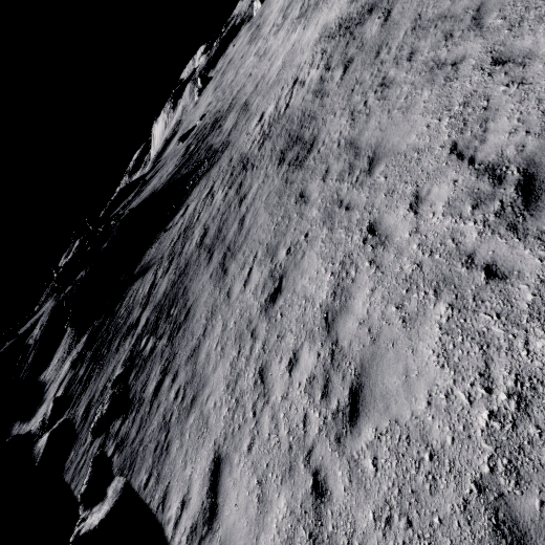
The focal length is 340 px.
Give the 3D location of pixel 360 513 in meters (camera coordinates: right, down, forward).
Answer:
(1.16, 3.21, 4.71)

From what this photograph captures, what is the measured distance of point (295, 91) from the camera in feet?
57.5

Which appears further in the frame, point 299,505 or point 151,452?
point 151,452

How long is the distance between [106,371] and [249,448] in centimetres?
1309

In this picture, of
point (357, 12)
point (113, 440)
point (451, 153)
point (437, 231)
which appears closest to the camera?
point (437, 231)

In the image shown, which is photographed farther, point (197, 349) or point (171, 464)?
point (197, 349)

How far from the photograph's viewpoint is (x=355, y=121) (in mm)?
10290

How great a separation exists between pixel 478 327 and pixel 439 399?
109cm

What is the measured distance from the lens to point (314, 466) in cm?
562

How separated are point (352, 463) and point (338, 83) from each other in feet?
43.1

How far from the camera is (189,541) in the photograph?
7187 millimetres

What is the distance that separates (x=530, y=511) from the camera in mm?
3434

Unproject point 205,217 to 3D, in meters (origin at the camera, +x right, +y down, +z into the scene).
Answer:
(-3.69, -3.06, 18.20)

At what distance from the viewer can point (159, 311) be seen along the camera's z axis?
52.4 feet

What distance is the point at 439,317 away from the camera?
510cm

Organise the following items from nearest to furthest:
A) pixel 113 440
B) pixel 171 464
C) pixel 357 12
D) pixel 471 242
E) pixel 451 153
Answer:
pixel 471 242 → pixel 451 153 → pixel 171 464 → pixel 113 440 → pixel 357 12

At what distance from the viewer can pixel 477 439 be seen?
404 cm

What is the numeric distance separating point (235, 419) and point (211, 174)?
60.4 ft

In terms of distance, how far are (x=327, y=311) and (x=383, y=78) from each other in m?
7.88

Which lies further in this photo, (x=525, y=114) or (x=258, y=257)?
(x=258, y=257)

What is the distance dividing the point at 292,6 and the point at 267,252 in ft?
134

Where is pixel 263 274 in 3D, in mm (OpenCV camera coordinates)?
(-289, 21, 10185)

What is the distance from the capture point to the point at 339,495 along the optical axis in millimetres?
5067
